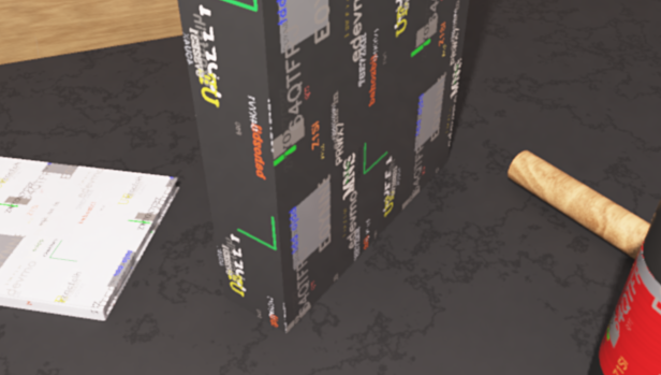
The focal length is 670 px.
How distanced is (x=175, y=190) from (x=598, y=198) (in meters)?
0.306

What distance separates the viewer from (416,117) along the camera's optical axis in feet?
1.464

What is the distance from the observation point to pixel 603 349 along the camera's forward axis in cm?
33.6

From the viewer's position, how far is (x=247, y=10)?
10.85 inches

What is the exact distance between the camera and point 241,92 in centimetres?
30.6

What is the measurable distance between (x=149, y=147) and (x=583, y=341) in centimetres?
35.8

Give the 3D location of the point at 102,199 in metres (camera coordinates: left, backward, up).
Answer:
(0.165, -0.485, -0.008)

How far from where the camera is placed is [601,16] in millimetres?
734

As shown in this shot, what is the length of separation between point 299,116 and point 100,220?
0.697 feet

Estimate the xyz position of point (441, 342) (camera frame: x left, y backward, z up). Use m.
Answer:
(-0.066, -0.399, -0.092)

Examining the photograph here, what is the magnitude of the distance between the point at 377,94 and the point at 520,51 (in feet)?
1.132

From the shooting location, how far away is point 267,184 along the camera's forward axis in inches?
13.10

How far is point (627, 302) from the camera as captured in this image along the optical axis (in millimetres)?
307

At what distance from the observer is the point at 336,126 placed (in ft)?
1.175

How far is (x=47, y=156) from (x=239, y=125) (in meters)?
0.288

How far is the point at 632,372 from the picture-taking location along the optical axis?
0.312 meters

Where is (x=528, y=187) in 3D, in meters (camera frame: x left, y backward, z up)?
(-0.147, -0.493, 0.000)
